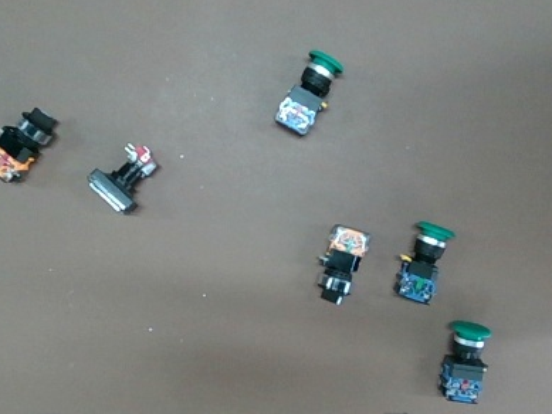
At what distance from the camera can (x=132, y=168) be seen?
1.801 feet

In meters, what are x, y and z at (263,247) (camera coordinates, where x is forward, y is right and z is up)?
(0.573, -0.014, -0.042)

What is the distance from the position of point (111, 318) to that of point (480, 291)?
0.391m

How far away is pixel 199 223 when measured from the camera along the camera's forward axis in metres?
0.570

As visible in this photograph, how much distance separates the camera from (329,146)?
1.877ft

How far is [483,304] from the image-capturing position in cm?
58.1

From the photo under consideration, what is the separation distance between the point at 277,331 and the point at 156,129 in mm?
245

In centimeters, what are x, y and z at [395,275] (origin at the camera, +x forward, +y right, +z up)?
(57.7, 12.5, -7.2)

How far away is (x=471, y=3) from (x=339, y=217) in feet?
0.839

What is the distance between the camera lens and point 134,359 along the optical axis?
22.52 inches

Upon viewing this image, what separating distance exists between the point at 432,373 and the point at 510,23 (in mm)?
372

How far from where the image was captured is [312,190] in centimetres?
57.3

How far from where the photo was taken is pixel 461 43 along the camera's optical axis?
22.60 inches

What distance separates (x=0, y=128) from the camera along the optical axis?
0.562 meters

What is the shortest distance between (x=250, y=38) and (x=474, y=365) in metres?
0.403

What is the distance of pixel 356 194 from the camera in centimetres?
57.4

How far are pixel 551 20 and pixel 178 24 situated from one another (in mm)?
381

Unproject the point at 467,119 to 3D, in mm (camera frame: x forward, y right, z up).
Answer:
(576, 197, 90)
